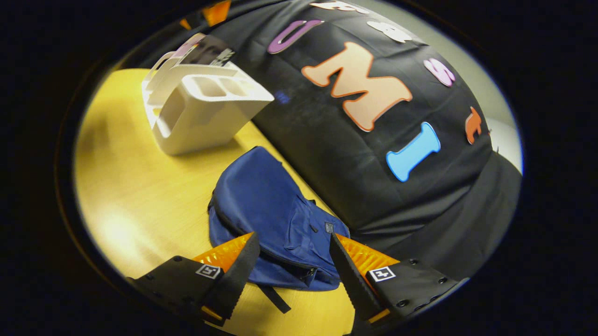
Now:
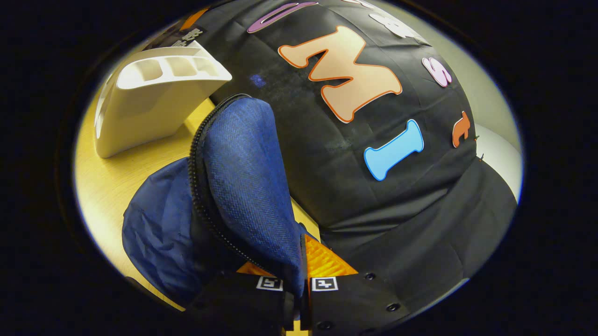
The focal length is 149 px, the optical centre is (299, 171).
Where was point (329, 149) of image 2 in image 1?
[354, 156]
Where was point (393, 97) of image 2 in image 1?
[405, 104]
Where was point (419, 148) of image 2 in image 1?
[436, 148]
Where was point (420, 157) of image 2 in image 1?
[438, 156]
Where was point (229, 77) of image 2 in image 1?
[271, 98]
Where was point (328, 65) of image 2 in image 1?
[346, 81]
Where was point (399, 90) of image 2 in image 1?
[409, 97]
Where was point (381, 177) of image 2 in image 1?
[404, 178]
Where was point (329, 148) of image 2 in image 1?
[355, 155]
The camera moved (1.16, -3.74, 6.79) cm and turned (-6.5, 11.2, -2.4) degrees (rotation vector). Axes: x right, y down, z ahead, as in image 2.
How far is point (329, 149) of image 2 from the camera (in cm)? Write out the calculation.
Match in image 1: (354, 156)
Lens distortion: small
Without the rotation = (354, 156) rotated by (6.5, -11.2, 2.4) degrees = (324, 141)
Disparity in y = 141 − 149 = -8 px, too small to triangulate
Depth by eye ≈ 46.8 cm
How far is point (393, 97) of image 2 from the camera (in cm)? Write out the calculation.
Match in image 1: (405, 104)
Lens distortion: too large to triangulate
Depth by eye ≈ 36.9 cm
